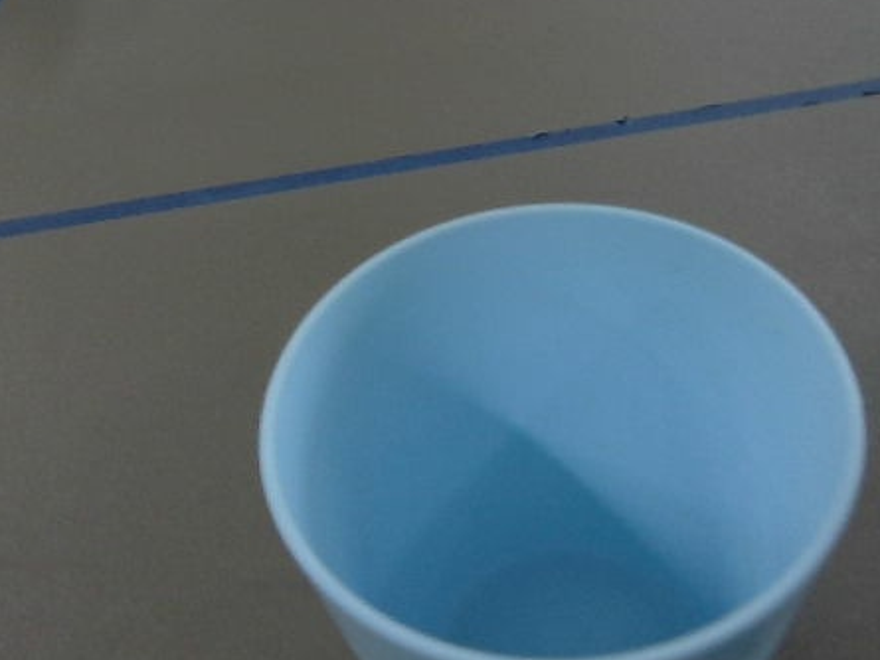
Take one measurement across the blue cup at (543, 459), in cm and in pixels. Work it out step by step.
Physical span: about 8.2 cm
Edges: (260, 459), (863, 459)
Apparent span = 863 - 260 = 603 px
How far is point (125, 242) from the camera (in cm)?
29.4
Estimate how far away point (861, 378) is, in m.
0.224
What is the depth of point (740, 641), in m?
0.111
